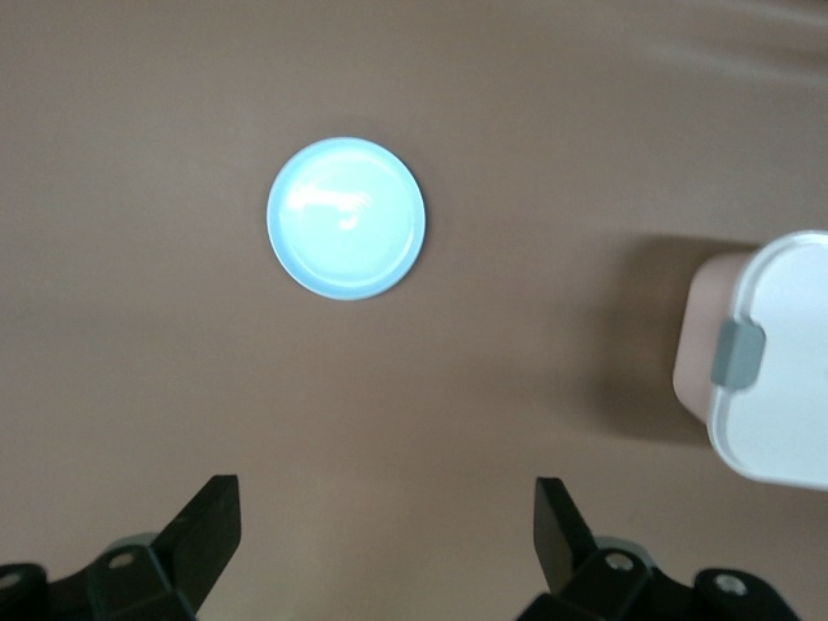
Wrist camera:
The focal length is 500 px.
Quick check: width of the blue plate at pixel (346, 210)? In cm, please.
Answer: The blue plate at pixel (346, 210): about 18.5 cm.
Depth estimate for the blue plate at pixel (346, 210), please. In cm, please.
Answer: The camera is 59.5 cm from the blue plate at pixel (346, 210).
